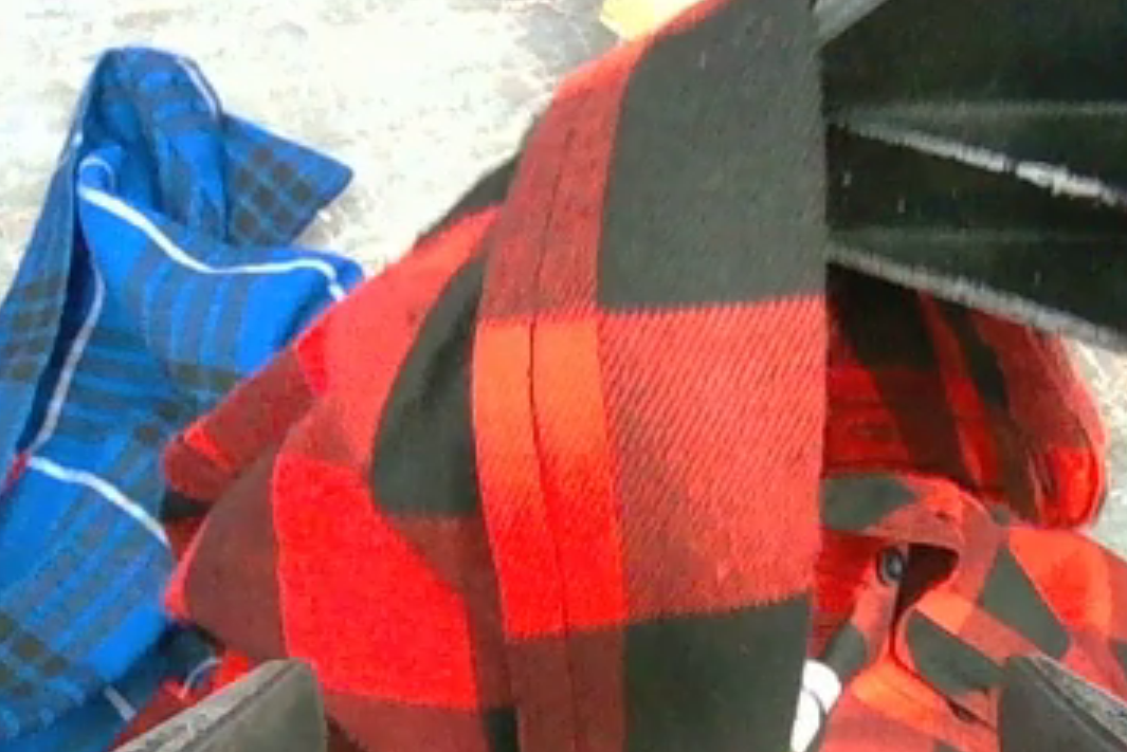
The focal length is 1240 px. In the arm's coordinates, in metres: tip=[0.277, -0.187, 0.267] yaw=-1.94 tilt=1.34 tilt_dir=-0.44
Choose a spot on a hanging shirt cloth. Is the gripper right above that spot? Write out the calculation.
Hanging shirt cloth: at (655, 499)
Spot straight below the gripper: (645, 696)
Offset right in the picture ≈ -0.005 m
Offset up in the picture ≈ 0.016 m
Picture right, in the arm's axes = (cos(yaw), sin(yaw)) = (cos(-1.94), sin(-1.94)) = (-0.361, -0.933)
Picture up, in the arm's axes = (-sin(yaw), cos(yaw)) = (0.933, -0.361)
Move = offset right * picture right + offset up * picture up = -0.005 * (-0.361, -0.933) + 0.016 * (0.933, -0.361) = (0.017, -0.001) m
Target = tip + move = (0.277, -0.187) + (0.017, -0.001) = (0.294, -0.188) m
Length of the move = sqrt(0.017^2 + (-0.001)^2) = 0.017 m
Lined up (within 0.02 m)? 0.017 < 0.02, so yes
